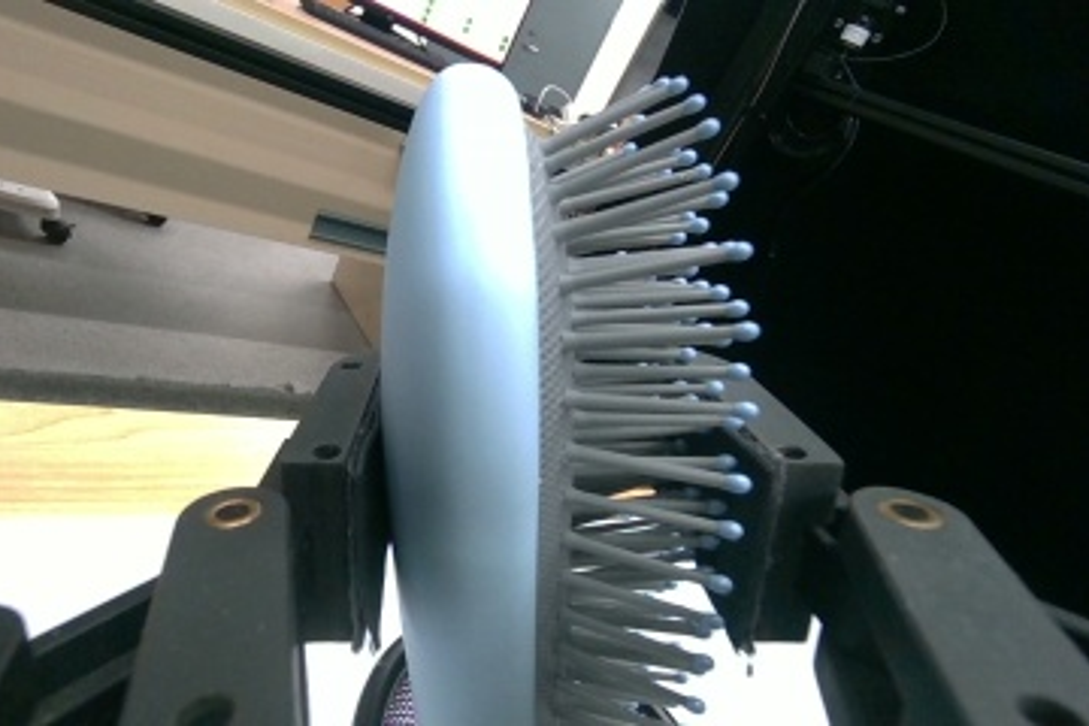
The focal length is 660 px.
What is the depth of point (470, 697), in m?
0.08
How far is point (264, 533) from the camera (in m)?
0.07
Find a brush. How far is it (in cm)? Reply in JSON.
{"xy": [588, 530], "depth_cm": 8.8}
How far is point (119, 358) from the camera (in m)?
1.36
